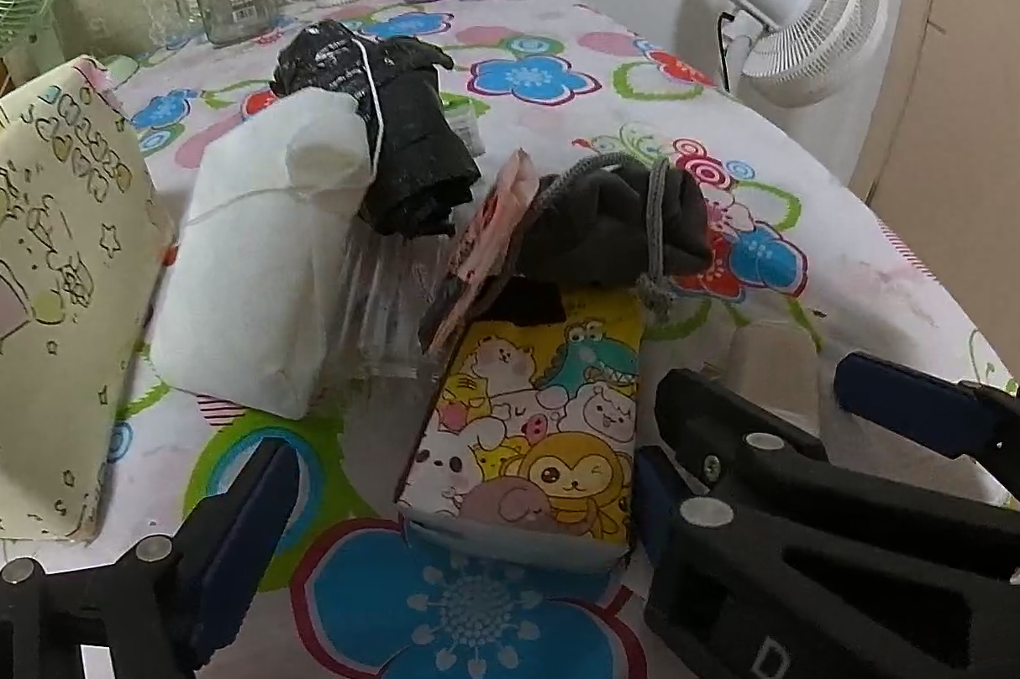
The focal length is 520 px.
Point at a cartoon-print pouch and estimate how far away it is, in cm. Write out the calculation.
Pixel: (537, 420)
Edge pixels: (428, 419), (635, 432)
Apparent span = √((635 - 428)² + (432 - 419)²) = 207 px
Real span ≈ 4.7 cm
Depth = focal length · real span / apparent span = 520 · 4.7 / 207 = 11.8 cm
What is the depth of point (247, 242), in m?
0.129
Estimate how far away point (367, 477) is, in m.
0.133
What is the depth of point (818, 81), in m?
0.500
